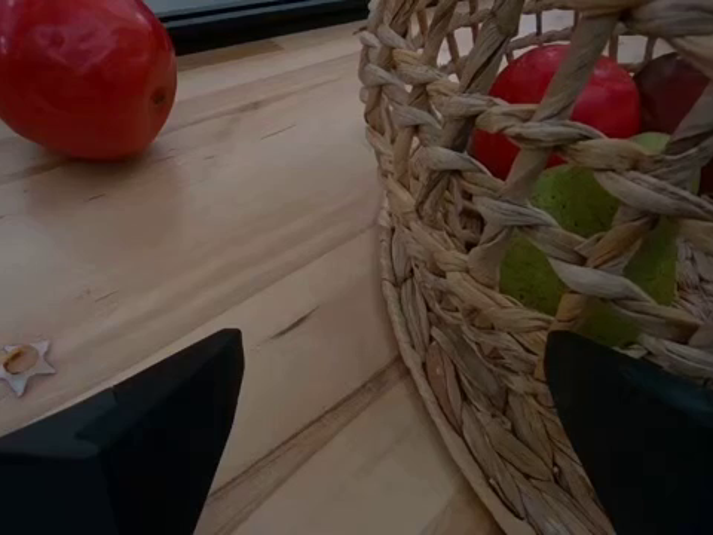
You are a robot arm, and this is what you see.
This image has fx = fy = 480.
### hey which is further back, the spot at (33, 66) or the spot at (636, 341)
The spot at (33, 66)

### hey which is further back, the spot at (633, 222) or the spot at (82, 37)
The spot at (82, 37)

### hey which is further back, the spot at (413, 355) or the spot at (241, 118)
The spot at (241, 118)

